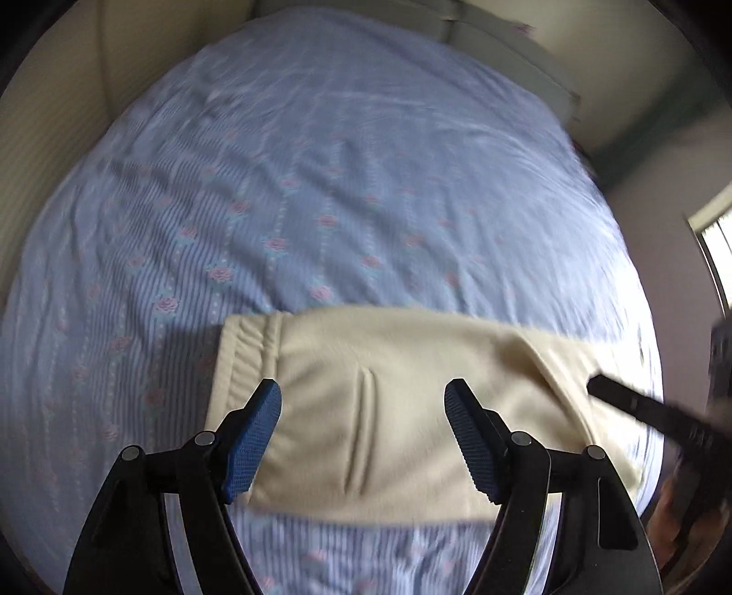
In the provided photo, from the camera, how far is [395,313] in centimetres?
27.3

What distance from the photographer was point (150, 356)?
196mm

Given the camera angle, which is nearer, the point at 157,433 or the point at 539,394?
the point at 157,433

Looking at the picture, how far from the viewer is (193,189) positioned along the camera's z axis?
0.267 meters

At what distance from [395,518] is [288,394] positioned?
0.143m

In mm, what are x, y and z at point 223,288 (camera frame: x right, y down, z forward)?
(-130, -20, 238)

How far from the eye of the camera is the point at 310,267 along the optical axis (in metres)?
0.272

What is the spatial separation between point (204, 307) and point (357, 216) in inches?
7.65

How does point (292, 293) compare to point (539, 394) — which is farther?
point (539, 394)

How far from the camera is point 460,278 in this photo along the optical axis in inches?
12.74

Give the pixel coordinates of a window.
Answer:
(716, 247)

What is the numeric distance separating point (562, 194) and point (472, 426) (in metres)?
0.801

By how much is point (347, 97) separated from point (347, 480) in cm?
60.8

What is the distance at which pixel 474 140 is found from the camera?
50.1 cm

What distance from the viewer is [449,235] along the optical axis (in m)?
0.346

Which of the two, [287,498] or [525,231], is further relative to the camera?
[525,231]

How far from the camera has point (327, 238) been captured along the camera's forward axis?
0.952 feet

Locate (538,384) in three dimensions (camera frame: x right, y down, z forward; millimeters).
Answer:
(223, 95, 299)
